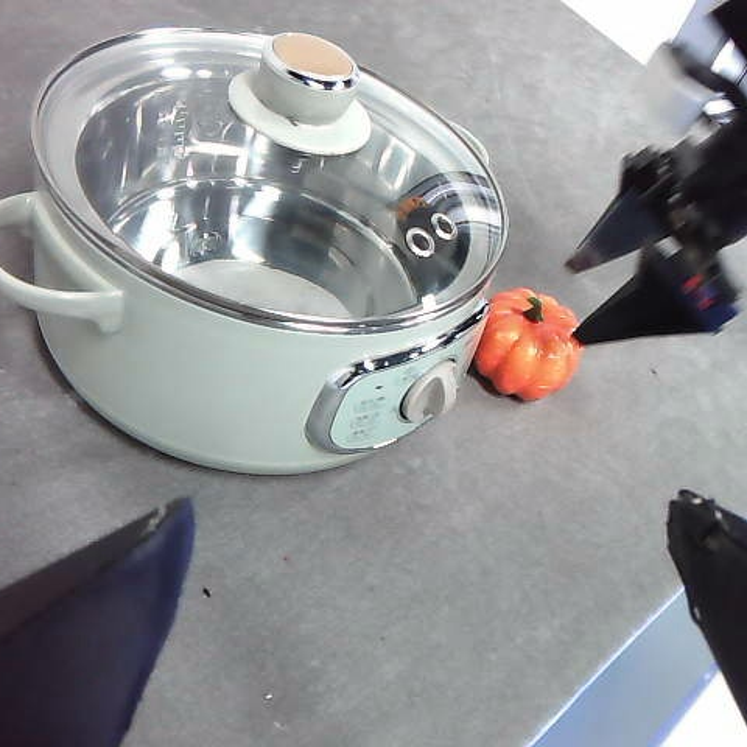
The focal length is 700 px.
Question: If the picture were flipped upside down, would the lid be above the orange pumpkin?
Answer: No.

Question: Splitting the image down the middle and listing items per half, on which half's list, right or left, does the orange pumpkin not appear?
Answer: Left.

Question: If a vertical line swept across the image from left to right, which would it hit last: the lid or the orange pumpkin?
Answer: The orange pumpkin.

